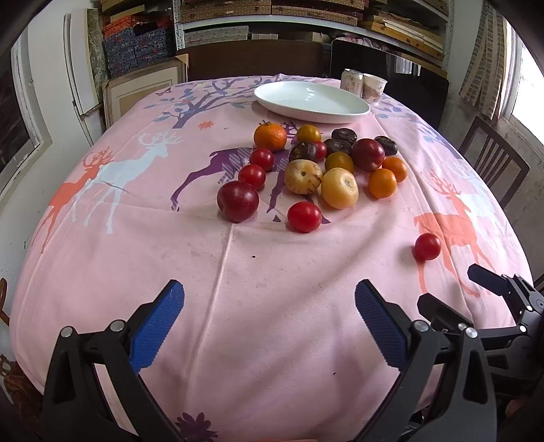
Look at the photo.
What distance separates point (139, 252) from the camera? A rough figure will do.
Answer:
175 millimeters
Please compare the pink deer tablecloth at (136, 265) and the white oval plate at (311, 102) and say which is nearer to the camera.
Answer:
The pink deer tablecloth
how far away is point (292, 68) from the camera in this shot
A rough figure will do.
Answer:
1002 millimeters
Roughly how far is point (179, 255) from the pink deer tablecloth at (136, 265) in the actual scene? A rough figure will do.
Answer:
45 millimeters
